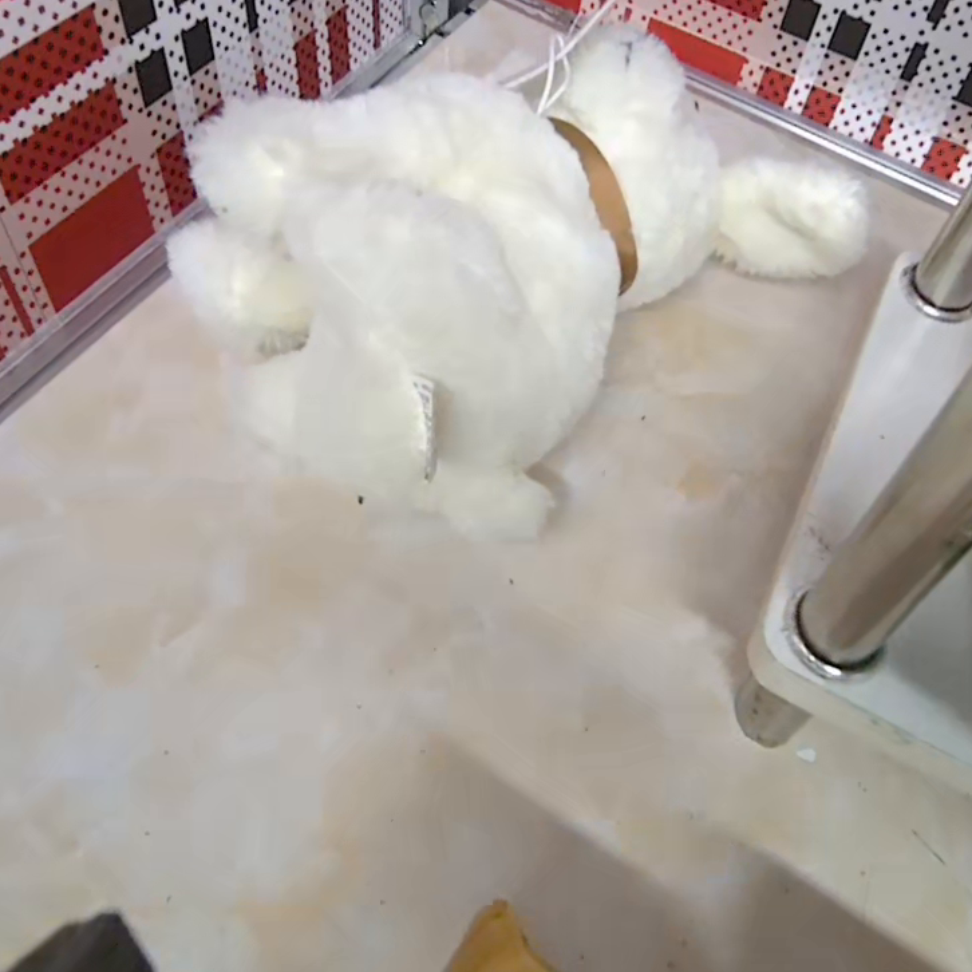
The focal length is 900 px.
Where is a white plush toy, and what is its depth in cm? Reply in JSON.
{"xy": [433, 234], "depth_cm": 27.7}
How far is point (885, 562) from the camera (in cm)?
22.8
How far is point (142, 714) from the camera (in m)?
0.300
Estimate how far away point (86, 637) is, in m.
0.312
